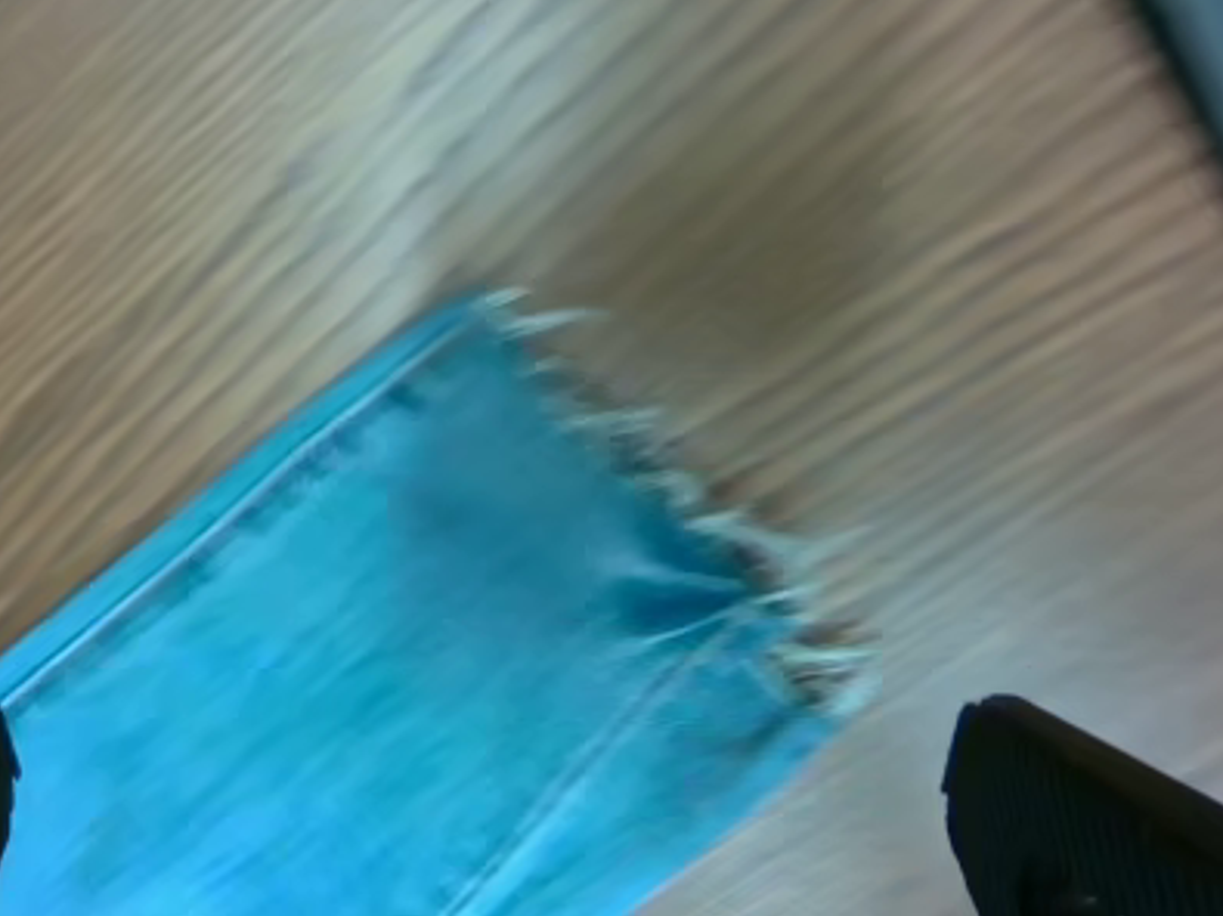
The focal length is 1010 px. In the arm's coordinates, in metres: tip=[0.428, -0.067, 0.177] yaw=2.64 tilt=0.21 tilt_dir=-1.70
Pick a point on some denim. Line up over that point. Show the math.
Denim: at (407, 707)
Where the gripper would land: (533, 353)
Error right in the picture ≈ -0.036 m
Error up in the picture ≈ -0.107 m
Picture right, in the arm's axes = (cos(yaw), sin(yaw)) = (cos(2.64), sin(2.64)) = (-0.877, 0.481)
Picture up, in the arm's axes = (-sin(yaw), cos(yaw)) = (-0.481, -0.877)
Move = error right × picture right + error up × picture up = -0.036 × (-0.877, 0.481) + (-0.107) × (-0.481, -0.877) = (0.083, 0.077) m
Goal = tip + move = (0.428, -0.067) + (0.083, 0.077) = (0.511, 0.010) m
Distance to move = √(0.083² + 0.077²) = 0.113 m
Lined up already (within 0.02 m)? 0.113 ≥ 0.02, so no
